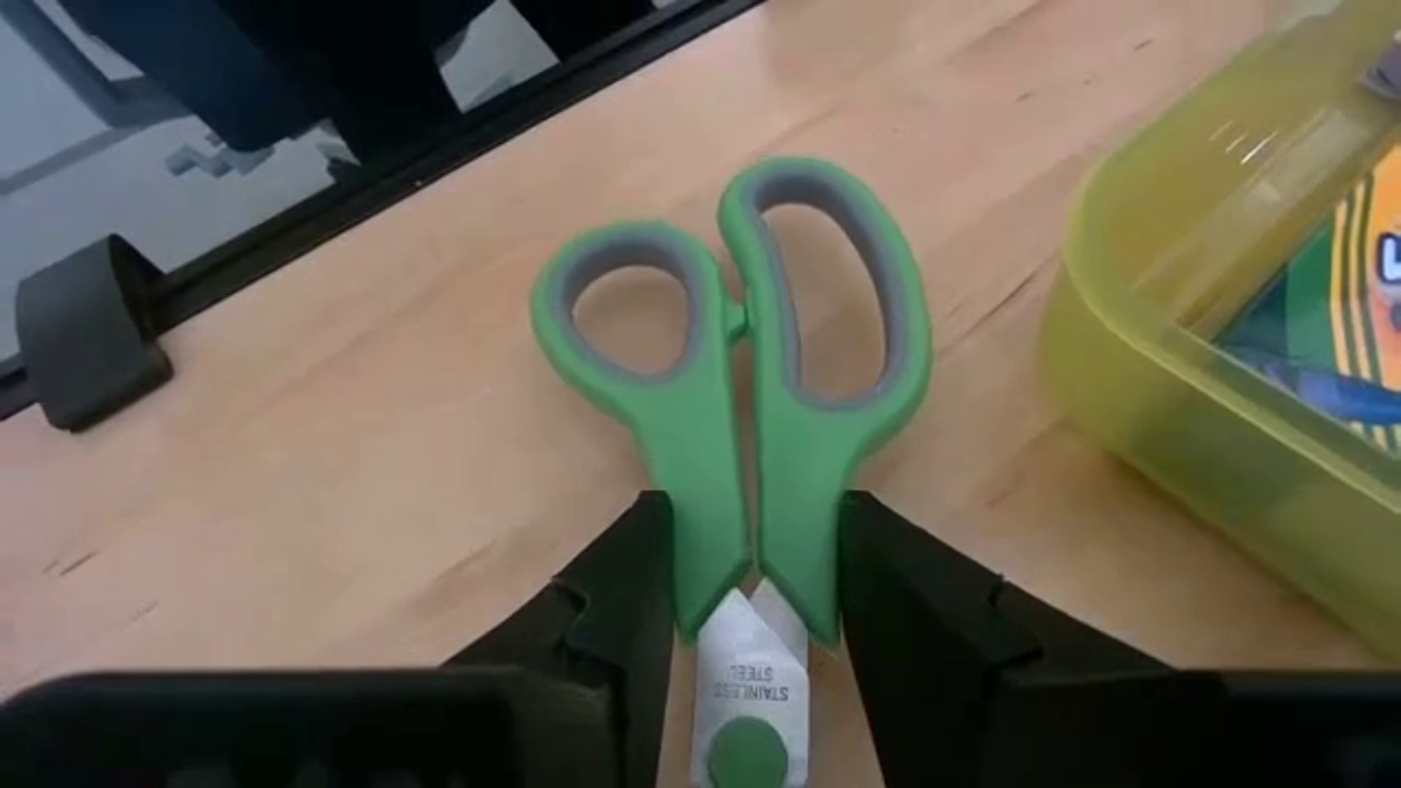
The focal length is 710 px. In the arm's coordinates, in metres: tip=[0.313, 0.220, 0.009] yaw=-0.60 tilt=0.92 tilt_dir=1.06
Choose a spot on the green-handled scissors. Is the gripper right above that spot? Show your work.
Green-handled scissors: pixel (793, 465)
Spot straight below the gripper: (764, 531)
Error right in the picture ≈ 0.006 m
Error up in the picture ≈ 0.011 m
Picture right, in the arm's axes = (cos(yaw), sin(yaw)) = (cos(-0.60), sin(-0.60)) = (0.825, -0.565)
Picture up, in the arm's axes = (-sin(yaw), cos(yaw)) = (0.565, 0.825)
Move = error right × picture right + error up × picture up = 0.006 × (0.825, -0.565) + 0.011 × (0.565, 0.825) = (0.011, 0.006) m
Target = tip + move = (0.313, 0.220) + (0.011, 0.006) = (0.324, 0.226) m
Length of the move = √(0.011² + 0.006²) = 0.013 m
Lined up (within 0.02 m)? 0.013 < 0.02, so yes
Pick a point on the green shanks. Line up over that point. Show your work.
Green shanks: pixel (705, 537)
Spot straight below the gripper: (764, 531)
Error right in the picture ≈ -0.009 m
Error up in the picture ≈ 0.000 m
Picture right, in the arm's axes = (cos(yaw), sin(yaw)) = (cos(-0.60), sin(-0.60)) = (0.825, -0.565)
Picture up, in the arm's axes = (-sin(yaw), cos(yaw)) = (0.565, 0.825)
Move = error right × picture right + error up × picture up = -0.009 × (0.825, -0.565) + 0.000 × (0.565, 0.825) = (-0.007, 0.005) m
Target = tip + move = (0.313, 0.220) + (-0.007, 0.005) = (0.306, 0.225) m
Length of the move = √((-0.007)² + 0.005²) = 0.009 m
Lined up before moving (within 0.02 m)? 0.009 < 0.02, so yes
